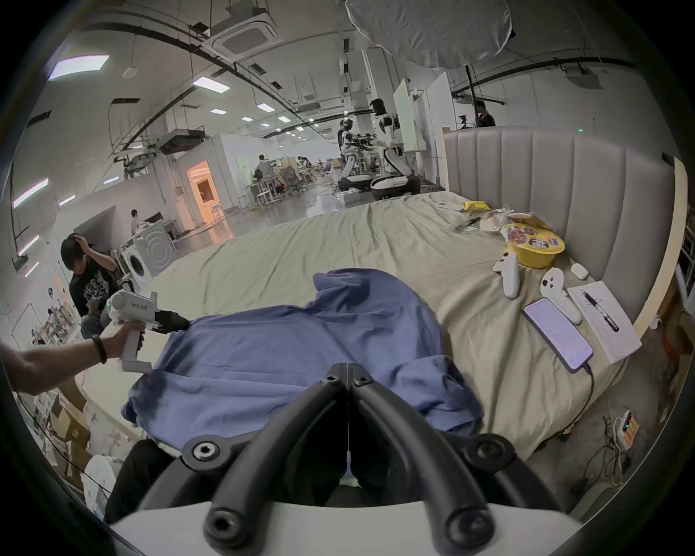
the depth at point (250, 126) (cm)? Looks like 553.0 centimeters.
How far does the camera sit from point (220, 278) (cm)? Around 66.2 centimeters.
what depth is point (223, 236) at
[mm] About 3897 millimeters from the camera.
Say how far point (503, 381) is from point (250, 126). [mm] Somewhere around 8566 millimeters.
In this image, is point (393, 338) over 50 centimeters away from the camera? No.
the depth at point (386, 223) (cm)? Looks like 76.4 centimeters.
